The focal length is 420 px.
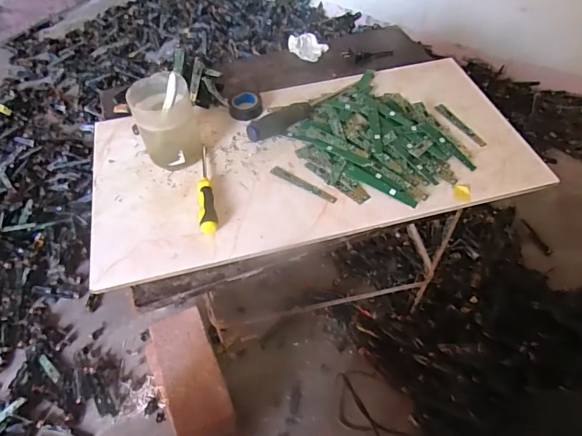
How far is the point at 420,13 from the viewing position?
1285 mm

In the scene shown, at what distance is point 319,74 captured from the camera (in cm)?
69.8

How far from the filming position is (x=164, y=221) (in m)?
0.514

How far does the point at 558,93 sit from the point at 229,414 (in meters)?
1.172

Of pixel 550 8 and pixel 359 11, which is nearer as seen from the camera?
pixel 550 8

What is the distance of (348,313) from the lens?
87.6 centimetres

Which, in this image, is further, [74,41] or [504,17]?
[74,41]

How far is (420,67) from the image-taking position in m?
0.674

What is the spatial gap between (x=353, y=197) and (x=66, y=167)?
88.0 cm

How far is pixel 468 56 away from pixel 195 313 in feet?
3.526

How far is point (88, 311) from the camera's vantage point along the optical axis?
89.9 cm

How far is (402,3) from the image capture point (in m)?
1.294

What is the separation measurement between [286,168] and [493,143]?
0.943 ft

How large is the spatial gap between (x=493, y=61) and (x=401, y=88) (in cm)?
75.0

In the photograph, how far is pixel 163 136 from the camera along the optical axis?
53.3cm

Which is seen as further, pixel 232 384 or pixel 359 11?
pixel 359 11

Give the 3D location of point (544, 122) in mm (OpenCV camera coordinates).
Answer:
(676, -256, 1129)

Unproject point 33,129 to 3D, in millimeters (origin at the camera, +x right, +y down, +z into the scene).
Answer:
(-732, -251, 1203)

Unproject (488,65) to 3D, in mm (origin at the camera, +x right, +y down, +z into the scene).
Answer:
(576, -444, 1232)

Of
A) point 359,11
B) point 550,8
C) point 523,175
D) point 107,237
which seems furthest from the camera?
point 359,11

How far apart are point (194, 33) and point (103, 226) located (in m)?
1.114

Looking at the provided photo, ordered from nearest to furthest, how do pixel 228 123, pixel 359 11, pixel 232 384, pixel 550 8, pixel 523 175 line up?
pixel 523 175 < pixel 228 123 < pixel 232 384 < pixel 550 8 < pixel 359 11

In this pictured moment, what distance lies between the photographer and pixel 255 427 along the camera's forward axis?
2.551 ft
